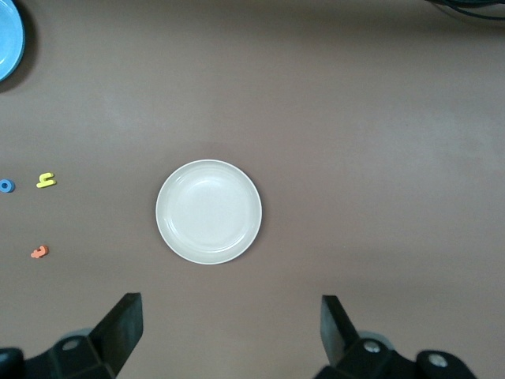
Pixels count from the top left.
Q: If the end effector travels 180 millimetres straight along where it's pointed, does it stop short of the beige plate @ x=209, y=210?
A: Yes.
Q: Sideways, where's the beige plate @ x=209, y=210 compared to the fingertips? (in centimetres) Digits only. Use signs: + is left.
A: 7.2
